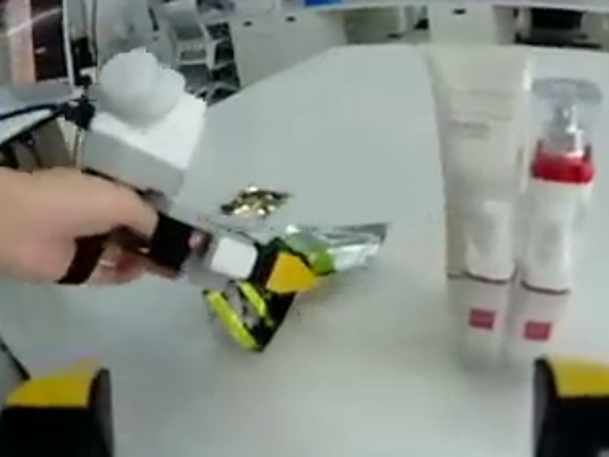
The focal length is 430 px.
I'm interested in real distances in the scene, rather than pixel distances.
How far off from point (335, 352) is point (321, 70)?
2.802ft

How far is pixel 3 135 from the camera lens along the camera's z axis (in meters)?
0.559

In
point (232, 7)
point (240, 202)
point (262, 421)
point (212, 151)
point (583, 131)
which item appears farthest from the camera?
point (232, 7)

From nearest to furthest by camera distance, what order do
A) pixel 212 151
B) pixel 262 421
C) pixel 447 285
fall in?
pixel 262 421, pixel 447 285, pixel 212 151

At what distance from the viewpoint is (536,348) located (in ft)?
0.684

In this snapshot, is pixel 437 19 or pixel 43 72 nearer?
pixel 43 72

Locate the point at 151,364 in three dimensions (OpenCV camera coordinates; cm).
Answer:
(-11.7, 10.7, 30.1)

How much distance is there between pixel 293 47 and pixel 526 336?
2919 mm

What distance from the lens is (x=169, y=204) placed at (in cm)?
23.6

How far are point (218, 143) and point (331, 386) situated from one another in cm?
49.9

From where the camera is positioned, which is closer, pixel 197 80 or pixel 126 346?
pixel 126 346

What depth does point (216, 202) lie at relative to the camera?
1.649ft

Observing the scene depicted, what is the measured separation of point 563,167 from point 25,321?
47.0 cm

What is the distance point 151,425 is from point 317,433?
11.3 centimetres

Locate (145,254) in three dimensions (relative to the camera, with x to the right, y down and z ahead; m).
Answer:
(-0.103, 0.019, 0.262)

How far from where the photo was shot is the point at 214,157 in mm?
622

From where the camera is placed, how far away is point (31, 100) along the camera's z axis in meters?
0.736

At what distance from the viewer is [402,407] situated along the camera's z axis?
0.239m

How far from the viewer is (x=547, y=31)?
2646 millimetres

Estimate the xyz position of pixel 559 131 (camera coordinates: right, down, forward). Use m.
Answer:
(0.135, -0.049, 0.192)

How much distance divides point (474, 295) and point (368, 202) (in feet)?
0.781

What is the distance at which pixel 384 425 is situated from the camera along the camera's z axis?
0.757 ft

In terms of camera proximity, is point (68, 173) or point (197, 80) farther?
point (197, 80)
